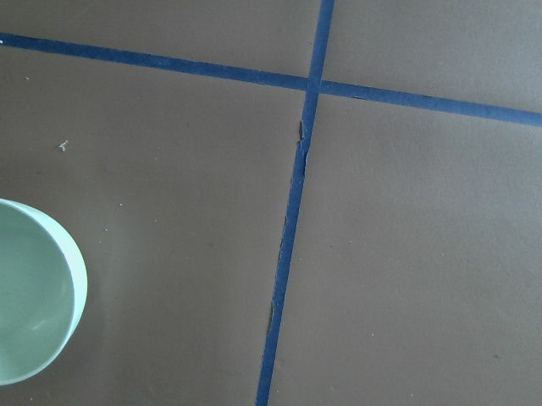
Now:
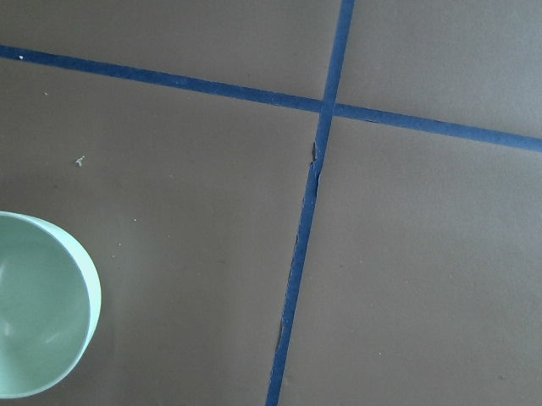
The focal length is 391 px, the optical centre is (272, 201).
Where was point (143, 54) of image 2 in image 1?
[124, 35]
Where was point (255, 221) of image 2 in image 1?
[242, 202]
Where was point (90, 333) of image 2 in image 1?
[75, 320]
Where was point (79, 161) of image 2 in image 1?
[62, 145]
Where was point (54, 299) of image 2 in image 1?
[41, 286]
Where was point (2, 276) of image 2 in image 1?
out of view
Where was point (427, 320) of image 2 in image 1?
[420, 300]
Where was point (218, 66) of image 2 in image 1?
[200, 45]
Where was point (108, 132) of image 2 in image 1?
[91, 115]
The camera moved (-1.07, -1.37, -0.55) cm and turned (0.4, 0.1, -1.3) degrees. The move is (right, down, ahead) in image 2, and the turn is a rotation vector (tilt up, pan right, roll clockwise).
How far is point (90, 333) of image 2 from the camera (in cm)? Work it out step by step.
In image 1: (75, 320)
Lens distortion: small
Without the rotation = (75, 320) rotated by (-0.4, -0.1, 1.3) degrees = (71, 319)
Shift in x = 71 - 90 = -19 px
Pixels from centre = 71 - 272 = -201 px
Depth = (focal length * move right - pixels from centre * move ahead) / shift = (391 * (-1.07) - (-201) * (-0.55)) / (-19) = (-418.37 - 110.55) / (-19) = -528.92 / (-19) = 27.8 cm
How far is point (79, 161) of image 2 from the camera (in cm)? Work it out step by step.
In image 1: (62, 145)
Lens distortion: small
Without the rotation = (62, 145) rotated by (-0.4, -0.1, 1.3) degrees = (63, 143)
Shift in y = 143 - 161 = -18 px
Pixels from centre = 143 - 201 = -58 px
Depth = (focal length * move down - pixels from centre * move ahead) / shift = (391 * (-1.37) - (-58) * (-0.55)) / (-18) = (-535.67 - 31.9) / (-18) = -567.57 / (-18) = 31.5 cm
